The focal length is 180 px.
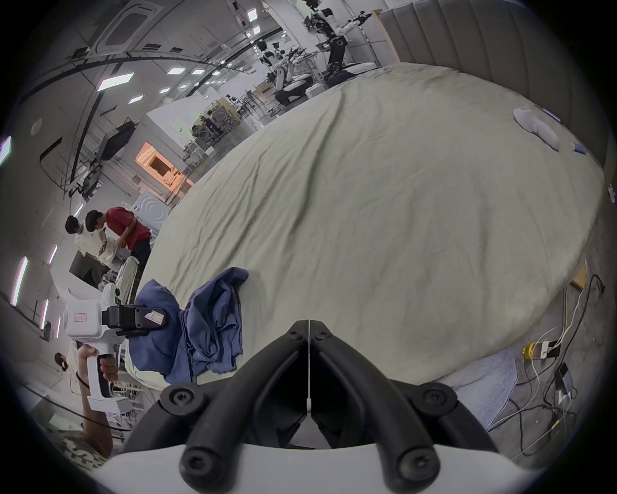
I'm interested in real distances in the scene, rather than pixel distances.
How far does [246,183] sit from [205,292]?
1.184 ft

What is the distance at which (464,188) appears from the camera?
0.570 ft

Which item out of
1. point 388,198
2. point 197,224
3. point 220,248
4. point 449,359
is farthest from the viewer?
point 197,224

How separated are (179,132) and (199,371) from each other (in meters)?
7.846

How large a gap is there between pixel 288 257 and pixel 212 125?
7.053 meters

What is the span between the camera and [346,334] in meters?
0.172

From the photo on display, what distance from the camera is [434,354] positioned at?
4.71 inches

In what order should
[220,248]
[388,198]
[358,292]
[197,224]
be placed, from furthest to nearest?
[197,224], [220,248], [388,198], [358,292]

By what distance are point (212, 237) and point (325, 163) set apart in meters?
0.328

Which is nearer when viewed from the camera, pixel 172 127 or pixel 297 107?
pixel 297 107

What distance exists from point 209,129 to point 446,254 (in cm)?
719.5

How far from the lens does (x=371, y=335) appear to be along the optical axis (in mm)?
159

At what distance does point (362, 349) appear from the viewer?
0.513 ft

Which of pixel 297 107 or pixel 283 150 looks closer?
pixel 283 150

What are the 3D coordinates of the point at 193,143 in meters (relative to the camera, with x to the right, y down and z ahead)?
(-3.991, -3.590, 4.868)

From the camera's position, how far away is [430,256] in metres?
0.166

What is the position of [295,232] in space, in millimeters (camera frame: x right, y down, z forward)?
(-20, -24, 284)

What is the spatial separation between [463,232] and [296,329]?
0.652 feet

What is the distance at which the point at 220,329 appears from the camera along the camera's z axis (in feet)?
0.805

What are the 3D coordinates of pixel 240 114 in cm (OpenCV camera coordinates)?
(-236.6, -467.4, 502.4)

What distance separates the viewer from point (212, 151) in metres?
4.679

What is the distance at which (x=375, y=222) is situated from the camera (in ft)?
0.730
